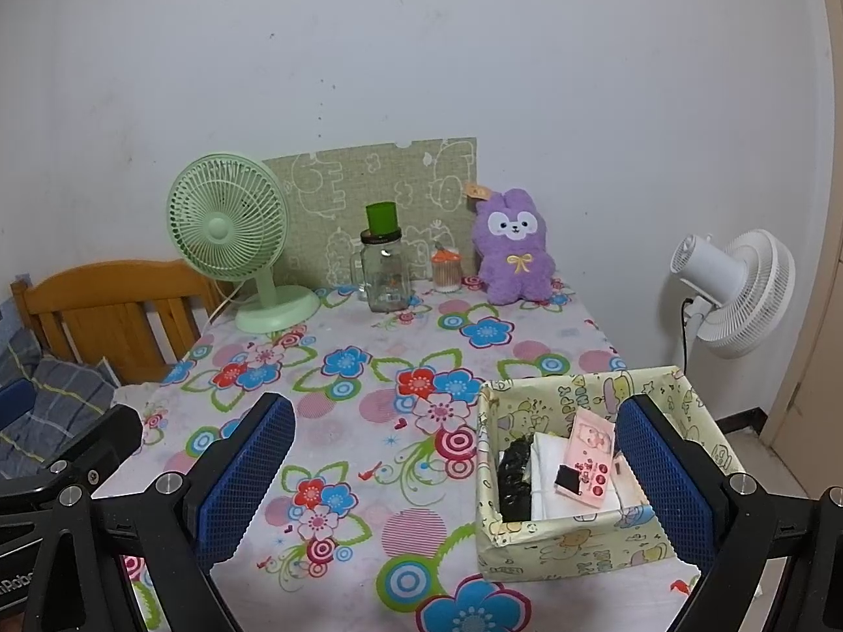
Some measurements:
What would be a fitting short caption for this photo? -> Gripper facing a floral-covered table
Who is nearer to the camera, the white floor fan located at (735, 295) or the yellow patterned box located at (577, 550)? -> yellow patterned box
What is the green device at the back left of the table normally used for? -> It is used to blow air and keep people cool.
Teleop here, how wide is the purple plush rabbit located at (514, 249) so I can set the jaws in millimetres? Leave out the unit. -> 125
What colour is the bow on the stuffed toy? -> Yellow
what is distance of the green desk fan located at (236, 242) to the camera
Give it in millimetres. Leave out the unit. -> 555
